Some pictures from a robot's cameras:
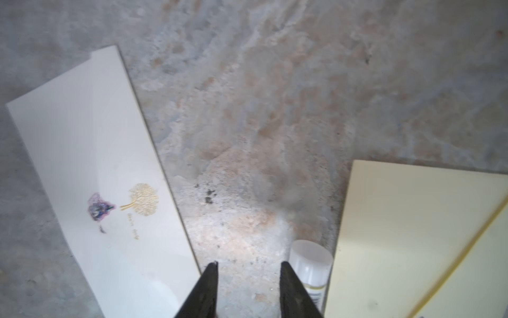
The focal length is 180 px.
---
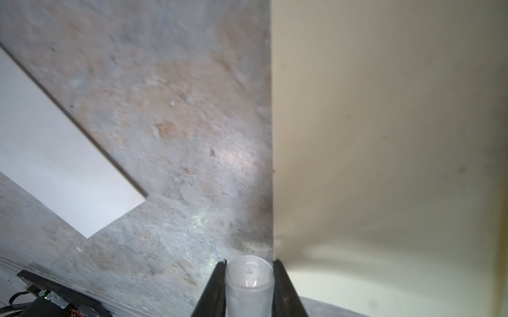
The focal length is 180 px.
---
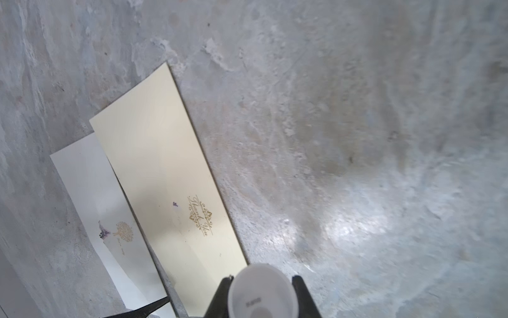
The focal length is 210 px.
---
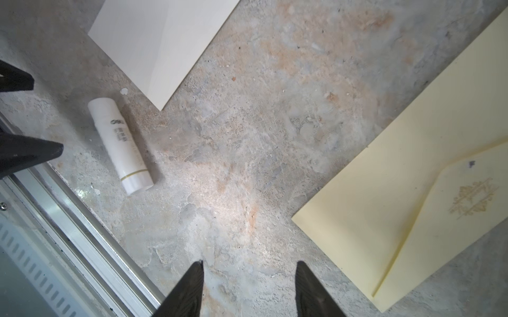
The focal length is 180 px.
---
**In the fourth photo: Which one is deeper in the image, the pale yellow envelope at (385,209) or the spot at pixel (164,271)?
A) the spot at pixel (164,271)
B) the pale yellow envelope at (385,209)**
A) the spot at pixel (164,271)

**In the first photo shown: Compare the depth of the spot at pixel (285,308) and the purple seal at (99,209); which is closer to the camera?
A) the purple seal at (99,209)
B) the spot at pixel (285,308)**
B) the spot at pixel (285,308)

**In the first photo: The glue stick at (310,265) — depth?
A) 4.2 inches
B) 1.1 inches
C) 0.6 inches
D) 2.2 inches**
A) 4.2 inches

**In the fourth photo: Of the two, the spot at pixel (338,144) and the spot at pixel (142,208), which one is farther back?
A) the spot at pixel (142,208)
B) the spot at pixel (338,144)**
A) the spot at pixel (142,208)

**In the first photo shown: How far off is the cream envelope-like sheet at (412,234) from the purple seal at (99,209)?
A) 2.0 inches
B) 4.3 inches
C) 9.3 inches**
C) 9.3 inches

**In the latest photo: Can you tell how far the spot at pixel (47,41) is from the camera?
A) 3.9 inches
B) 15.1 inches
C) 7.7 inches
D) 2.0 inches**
C) 7.7 inches

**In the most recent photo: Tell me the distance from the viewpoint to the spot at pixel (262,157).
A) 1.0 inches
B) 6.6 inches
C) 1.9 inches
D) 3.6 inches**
B) 6.6 inches

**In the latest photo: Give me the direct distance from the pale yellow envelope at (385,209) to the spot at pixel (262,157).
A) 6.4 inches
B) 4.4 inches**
B) 4.4 inches

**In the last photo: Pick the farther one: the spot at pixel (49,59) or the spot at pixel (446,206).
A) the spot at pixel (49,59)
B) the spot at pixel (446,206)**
A) the spot at pixel (49,59)

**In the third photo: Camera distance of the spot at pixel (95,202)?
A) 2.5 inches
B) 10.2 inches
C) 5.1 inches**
B) 10.2 inches

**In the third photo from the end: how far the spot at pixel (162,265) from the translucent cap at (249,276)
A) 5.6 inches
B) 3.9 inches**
B) 3.9 inches

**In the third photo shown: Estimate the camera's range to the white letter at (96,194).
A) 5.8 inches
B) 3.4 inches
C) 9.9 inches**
C) 9.9 inches

